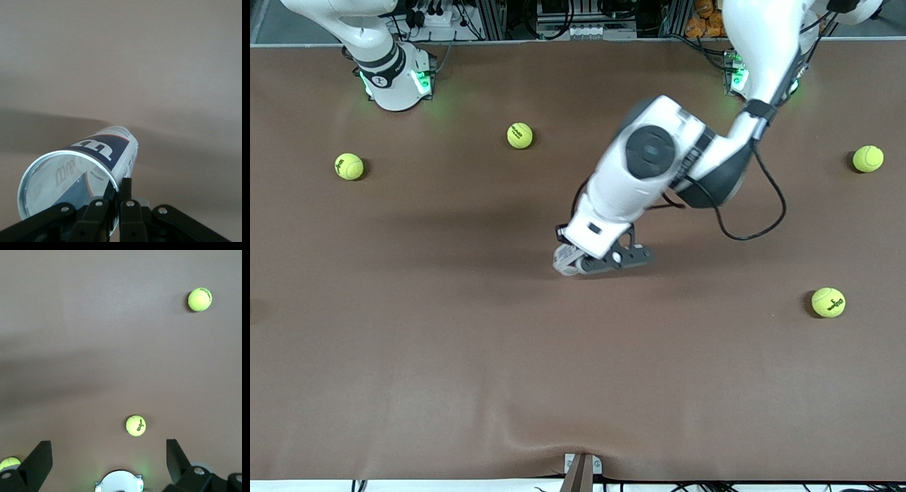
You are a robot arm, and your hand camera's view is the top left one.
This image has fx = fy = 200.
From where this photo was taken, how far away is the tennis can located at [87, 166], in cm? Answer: 24.1 centimetres
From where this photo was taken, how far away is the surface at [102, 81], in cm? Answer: 36.5 centimetres
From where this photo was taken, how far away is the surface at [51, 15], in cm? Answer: 33.1 centimetres
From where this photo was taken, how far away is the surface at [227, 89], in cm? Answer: 40.5 centimetres
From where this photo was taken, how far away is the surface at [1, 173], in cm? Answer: 37.5 centimetres
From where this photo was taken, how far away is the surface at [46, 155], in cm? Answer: 16.2 centimetres
